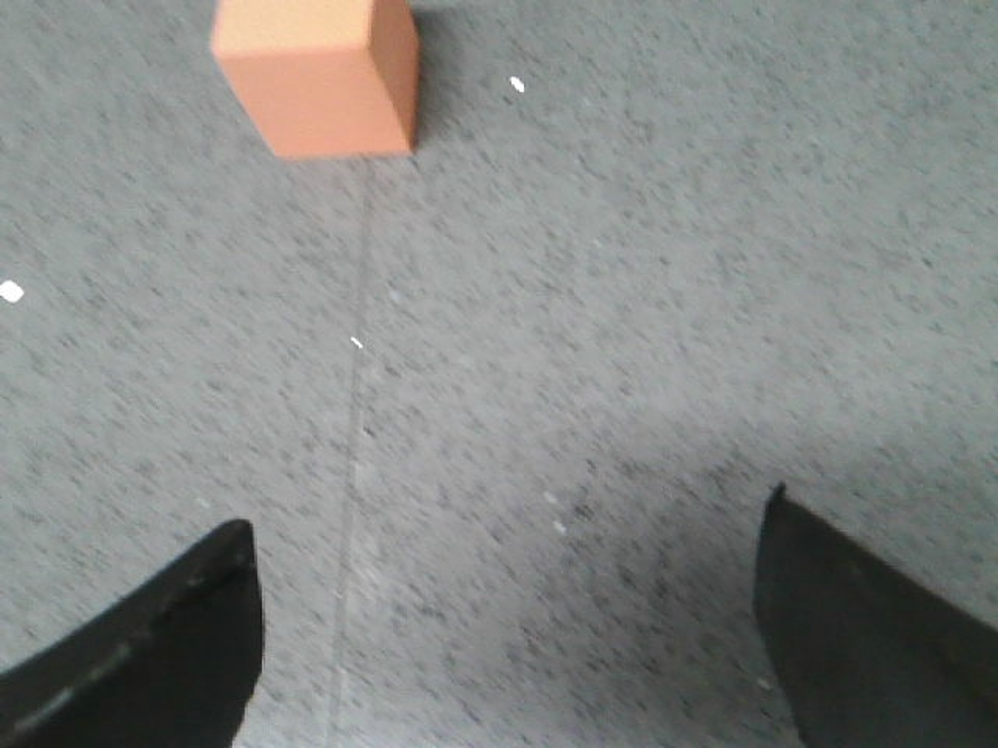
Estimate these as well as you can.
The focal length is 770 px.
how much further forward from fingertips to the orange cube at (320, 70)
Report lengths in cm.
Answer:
About 20.7 centimetres along the axis.
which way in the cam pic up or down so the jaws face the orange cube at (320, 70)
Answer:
Head up to aim at the orange cube at (320, 70).
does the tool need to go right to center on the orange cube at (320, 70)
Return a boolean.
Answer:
False
